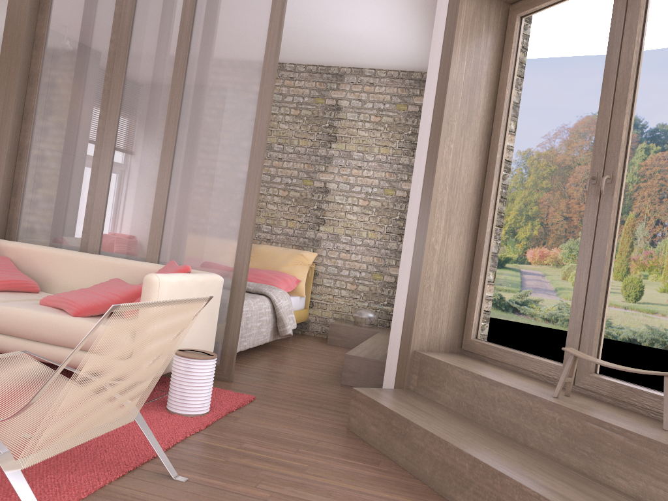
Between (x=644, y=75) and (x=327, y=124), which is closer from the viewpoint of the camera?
(x=644, y=75)

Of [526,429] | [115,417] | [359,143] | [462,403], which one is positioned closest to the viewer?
[115,417]

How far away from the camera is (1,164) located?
458 centimetres

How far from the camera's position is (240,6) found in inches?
165

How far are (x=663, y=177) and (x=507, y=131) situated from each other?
1.12 meters

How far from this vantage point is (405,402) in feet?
10.5

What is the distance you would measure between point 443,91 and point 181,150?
6.38 feet

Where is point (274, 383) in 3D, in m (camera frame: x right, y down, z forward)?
(-0.43, 0.97, 4.22)

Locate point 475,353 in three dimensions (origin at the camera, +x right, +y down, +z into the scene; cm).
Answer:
(89, 65, 361)

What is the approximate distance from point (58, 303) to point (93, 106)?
6.13 ft

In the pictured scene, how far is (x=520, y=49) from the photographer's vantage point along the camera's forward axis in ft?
11.8

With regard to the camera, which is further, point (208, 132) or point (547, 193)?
point (208, 132)

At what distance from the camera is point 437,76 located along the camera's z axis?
3.73m

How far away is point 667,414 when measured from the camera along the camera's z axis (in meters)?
2.36

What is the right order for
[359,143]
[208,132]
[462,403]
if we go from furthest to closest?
[359,143] → [208,132] → [462,403]

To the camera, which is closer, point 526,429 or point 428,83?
point 526,429

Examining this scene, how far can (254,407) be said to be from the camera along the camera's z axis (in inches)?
139

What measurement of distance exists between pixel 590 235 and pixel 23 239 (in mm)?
4162

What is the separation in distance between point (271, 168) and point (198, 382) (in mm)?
4309

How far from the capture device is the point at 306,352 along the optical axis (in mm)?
5699

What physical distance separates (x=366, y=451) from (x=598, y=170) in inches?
73.9

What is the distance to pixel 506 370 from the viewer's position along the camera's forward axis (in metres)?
3.29

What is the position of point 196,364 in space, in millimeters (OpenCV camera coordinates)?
(-748, 617, 3136)
